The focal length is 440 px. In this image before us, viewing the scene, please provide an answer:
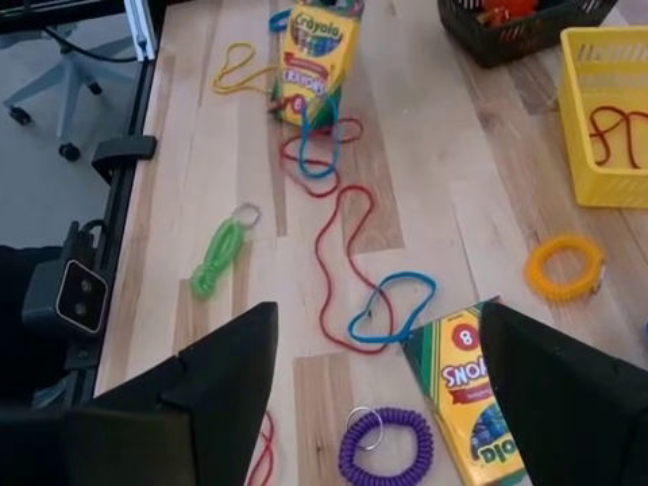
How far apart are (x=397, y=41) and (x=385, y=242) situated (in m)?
0.252

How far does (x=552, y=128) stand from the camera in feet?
1.226

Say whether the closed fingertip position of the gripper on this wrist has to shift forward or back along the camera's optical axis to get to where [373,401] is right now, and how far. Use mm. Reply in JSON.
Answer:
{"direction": "forward", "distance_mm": 170}

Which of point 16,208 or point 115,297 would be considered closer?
point 115,297

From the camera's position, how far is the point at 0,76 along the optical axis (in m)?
2.139

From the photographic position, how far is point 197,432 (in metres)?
0.062

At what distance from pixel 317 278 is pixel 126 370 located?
152 millimetres

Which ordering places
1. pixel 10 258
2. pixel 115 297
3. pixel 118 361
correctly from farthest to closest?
pixel 10 258
pixel 115 297
pixel 118 361

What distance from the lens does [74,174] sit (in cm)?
169.1

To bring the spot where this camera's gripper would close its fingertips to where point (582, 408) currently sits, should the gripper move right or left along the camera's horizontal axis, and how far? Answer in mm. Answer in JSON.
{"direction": "right", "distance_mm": 27}

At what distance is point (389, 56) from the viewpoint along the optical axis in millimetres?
455

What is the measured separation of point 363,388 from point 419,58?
13.15 inches

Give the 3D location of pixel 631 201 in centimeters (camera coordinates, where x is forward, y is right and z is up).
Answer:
(30.9, 22.3, 3.0)

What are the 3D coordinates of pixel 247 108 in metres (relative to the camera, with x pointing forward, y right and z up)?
(0.443, -0.076, 0.135)

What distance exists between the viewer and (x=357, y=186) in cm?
37.0

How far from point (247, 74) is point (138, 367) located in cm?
31.6

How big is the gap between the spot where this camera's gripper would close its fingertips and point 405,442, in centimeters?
18.7

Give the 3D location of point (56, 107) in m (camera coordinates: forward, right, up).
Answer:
(1.936, -1.167, 0.592)

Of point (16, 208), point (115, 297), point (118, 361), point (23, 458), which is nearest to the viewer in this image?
point (23, 458)

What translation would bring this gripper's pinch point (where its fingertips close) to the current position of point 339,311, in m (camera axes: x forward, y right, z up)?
(0.206, -0.002, -0.030)

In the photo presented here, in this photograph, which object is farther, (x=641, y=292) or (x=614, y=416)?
(x=641, y=292)

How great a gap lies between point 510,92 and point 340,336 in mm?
281

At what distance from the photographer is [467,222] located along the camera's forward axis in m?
0.338

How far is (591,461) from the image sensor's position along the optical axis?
0.065m

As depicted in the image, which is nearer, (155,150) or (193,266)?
(193,266)

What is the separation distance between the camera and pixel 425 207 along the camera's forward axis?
0.351 meters
